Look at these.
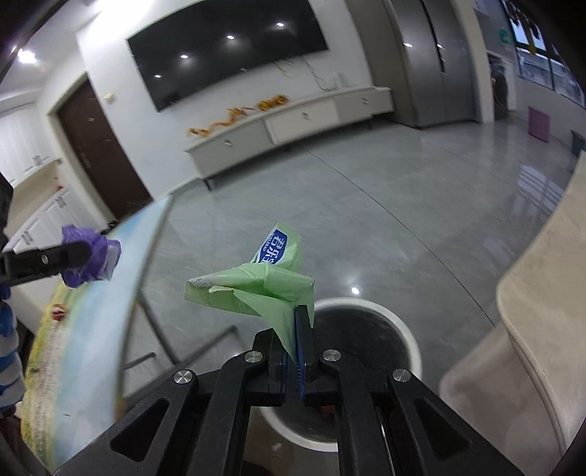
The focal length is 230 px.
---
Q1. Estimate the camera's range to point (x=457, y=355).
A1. 43.2 centimetres

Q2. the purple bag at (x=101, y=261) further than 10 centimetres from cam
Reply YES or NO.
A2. YES

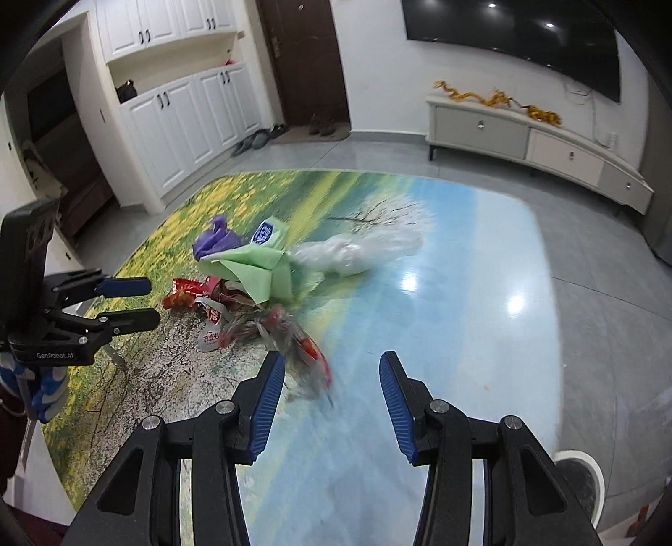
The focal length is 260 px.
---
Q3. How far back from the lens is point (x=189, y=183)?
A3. 175.2 centimetres

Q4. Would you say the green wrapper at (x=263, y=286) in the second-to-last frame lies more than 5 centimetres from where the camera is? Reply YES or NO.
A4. YES

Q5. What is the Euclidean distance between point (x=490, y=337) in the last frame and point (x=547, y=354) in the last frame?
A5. 5.6 centimetres

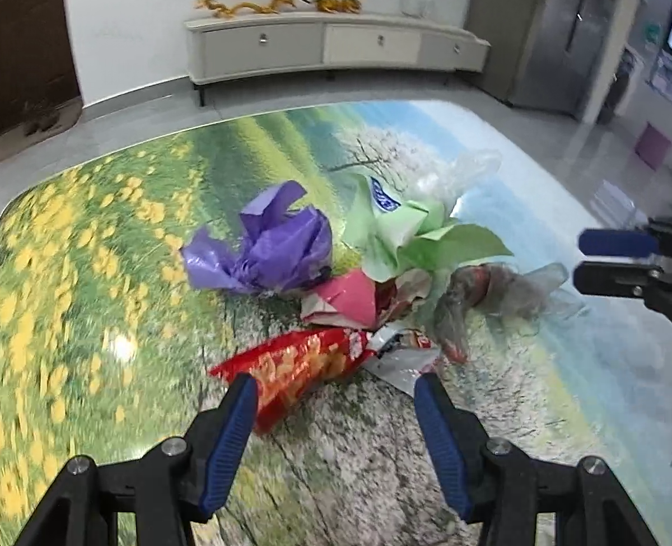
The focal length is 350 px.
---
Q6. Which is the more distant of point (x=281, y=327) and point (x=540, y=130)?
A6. Point (x=540, y=130)

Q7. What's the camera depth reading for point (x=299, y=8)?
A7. 138.7 centimetres

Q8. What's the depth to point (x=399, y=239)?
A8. 14.8 centimetres

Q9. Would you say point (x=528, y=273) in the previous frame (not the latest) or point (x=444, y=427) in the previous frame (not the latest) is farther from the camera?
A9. Point (x=528, y=273) in the previous frame (not the latest)

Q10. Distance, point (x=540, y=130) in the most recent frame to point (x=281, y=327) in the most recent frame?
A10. 222.6 centimetres

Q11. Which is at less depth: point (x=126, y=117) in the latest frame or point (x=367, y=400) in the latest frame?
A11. Point (x=367, y=400) in the latest frame

